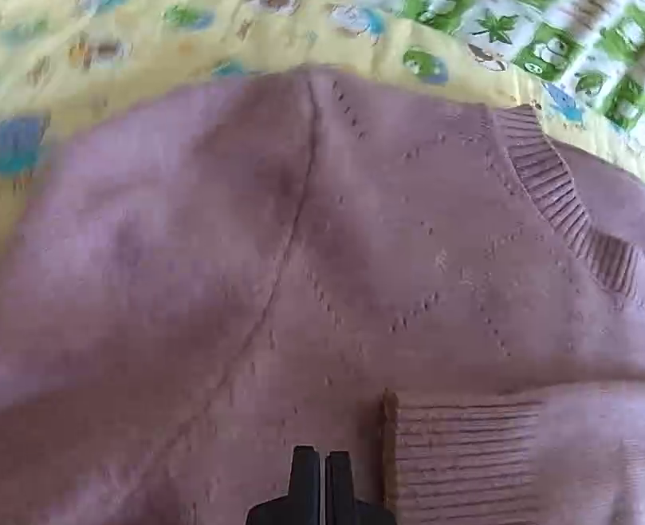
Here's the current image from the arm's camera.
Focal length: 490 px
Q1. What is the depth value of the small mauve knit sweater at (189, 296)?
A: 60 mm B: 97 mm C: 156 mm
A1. C: 156 mm

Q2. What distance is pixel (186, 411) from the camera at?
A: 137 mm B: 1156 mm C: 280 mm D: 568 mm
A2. A: 137 mm

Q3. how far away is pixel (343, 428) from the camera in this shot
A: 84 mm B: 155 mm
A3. B: 155 mm

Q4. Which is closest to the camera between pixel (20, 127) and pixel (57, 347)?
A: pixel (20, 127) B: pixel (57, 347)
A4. B: pixel (57, 347)

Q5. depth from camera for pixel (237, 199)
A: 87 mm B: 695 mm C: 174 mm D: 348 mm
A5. C: 174 mm

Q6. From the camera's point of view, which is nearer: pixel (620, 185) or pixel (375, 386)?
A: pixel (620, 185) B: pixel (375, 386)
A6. B: pixel (375, 386)

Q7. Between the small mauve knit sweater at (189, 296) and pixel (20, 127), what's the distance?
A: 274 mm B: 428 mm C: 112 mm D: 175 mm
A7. C: 112 mm

